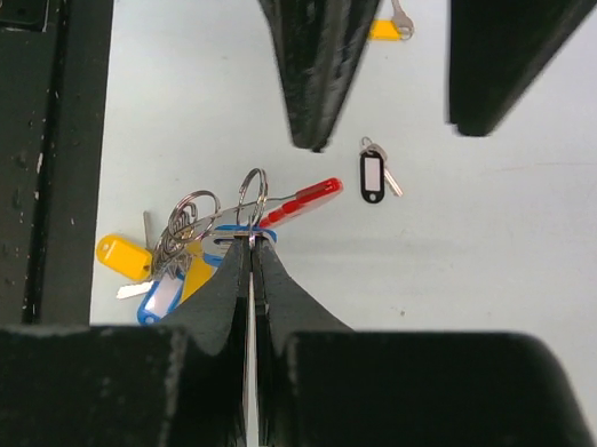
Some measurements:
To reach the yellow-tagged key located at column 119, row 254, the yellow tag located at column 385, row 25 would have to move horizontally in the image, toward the left.
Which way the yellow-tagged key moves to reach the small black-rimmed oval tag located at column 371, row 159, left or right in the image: right.
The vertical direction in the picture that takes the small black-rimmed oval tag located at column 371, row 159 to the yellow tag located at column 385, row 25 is up.
